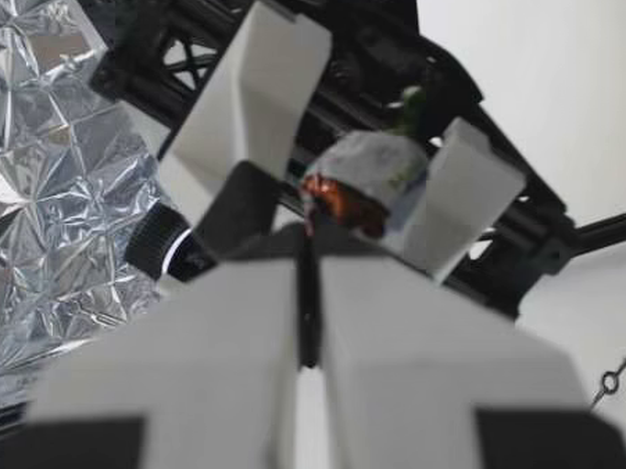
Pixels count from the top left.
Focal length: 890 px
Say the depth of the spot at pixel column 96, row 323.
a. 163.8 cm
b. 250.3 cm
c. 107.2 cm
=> c. 107.2 cm
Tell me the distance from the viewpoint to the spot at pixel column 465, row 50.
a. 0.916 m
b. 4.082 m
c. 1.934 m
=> a. 0.916 m
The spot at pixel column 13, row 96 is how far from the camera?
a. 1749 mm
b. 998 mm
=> b. 998 mm
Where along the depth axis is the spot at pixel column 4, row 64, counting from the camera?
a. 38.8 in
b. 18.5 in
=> a. 38.8 in
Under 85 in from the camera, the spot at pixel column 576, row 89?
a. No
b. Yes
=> b. Yes
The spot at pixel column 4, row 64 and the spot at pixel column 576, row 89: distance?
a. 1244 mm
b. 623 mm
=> b. 623 mm
